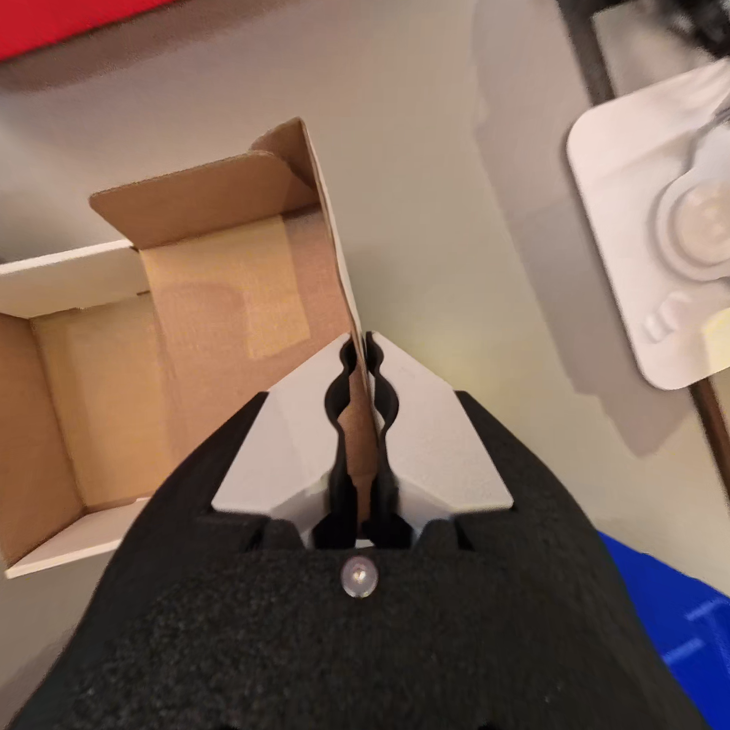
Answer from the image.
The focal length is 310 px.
farther target (the surface at (423, 536), the surface at (476, 302)) = the surface at (476, 302)
depth of the surface at (428, 229) = 22.8 cm
range the surface at (569, 524) to the surface at (567, 222) = 25.5 cm
the surface at (13, 699) depth = 21.0 cm
depth to the surface at (567, 222) = 23.7 cm
